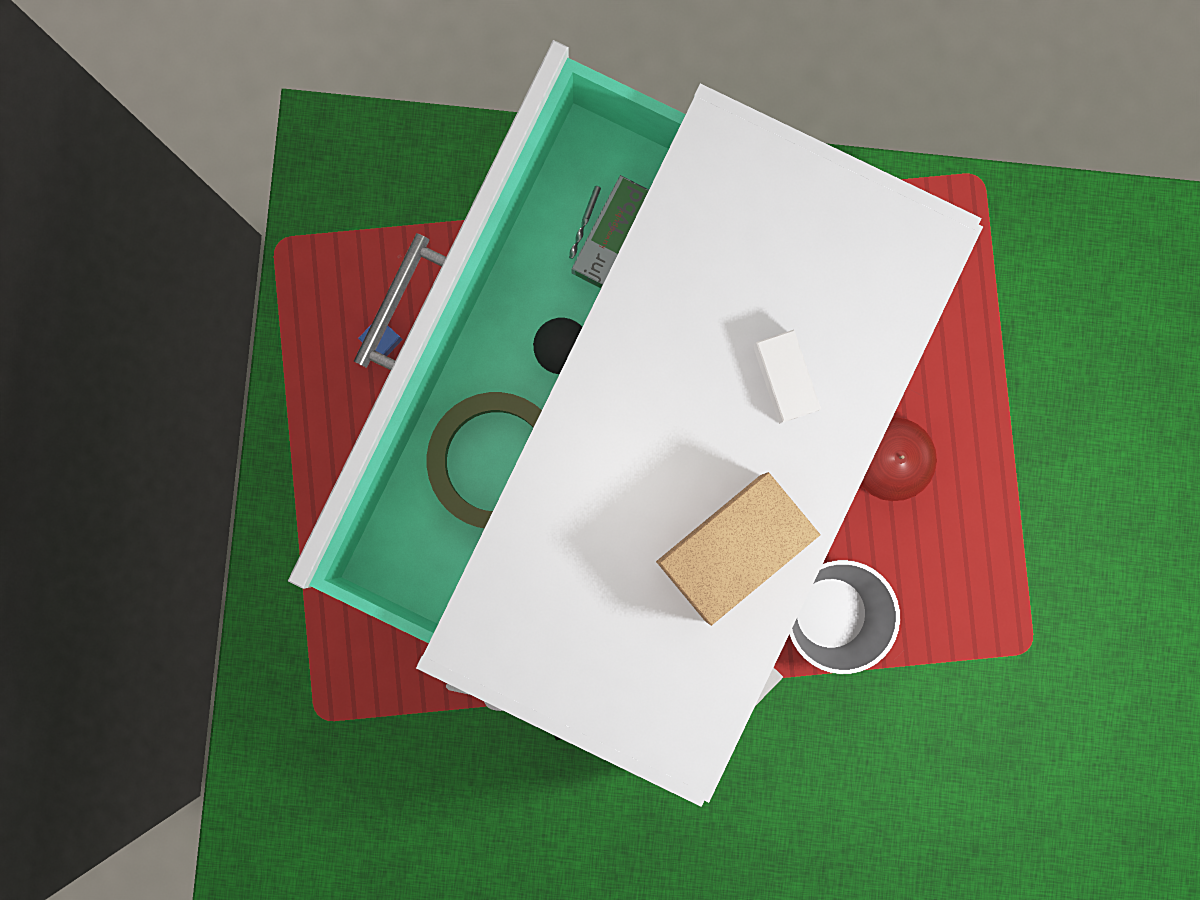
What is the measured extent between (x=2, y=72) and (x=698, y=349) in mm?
578

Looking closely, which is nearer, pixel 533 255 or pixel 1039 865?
pixel 533 255

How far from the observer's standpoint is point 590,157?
4.695 ft

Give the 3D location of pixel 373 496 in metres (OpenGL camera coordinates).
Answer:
(-0.167, -0.034, -1.371)

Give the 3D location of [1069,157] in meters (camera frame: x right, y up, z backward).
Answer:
(0.639, 0.398, -2.536)

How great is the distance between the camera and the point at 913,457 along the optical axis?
1.504m

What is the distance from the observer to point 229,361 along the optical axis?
238.9cm

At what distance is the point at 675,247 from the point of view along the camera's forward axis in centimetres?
129.8

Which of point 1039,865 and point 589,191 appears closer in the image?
point 589,191

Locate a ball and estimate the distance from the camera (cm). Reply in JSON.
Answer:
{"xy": [555, 343], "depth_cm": 138.1}

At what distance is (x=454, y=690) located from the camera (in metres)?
1.552

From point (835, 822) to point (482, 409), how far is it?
470mm

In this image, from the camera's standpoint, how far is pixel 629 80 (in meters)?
2.536

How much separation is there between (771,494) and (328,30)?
4.974 ft

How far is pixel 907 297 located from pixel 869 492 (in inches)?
10.78

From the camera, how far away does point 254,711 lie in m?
1.553

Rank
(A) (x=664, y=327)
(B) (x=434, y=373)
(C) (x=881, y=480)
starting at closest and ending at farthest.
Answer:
1. (A) (x=664, y=327)
2. (B) (x=434, y=373)
3. (C) (x=881, y=480)

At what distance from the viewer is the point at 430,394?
4.655 ft
